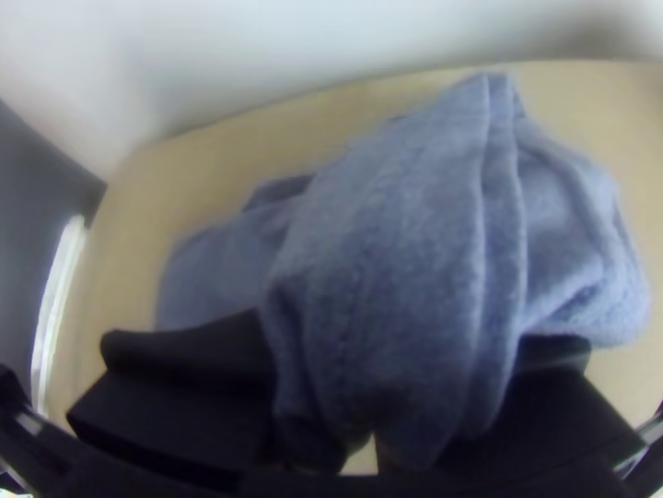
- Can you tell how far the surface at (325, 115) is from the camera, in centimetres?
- Somewhere near 28.7 cm.
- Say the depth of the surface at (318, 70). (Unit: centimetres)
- It's about 41.6 cm away.
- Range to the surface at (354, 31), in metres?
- Maybe 0.337 m.
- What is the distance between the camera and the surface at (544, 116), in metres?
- About 0.175 m.
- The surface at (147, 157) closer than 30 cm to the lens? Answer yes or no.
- No
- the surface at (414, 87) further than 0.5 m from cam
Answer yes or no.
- No
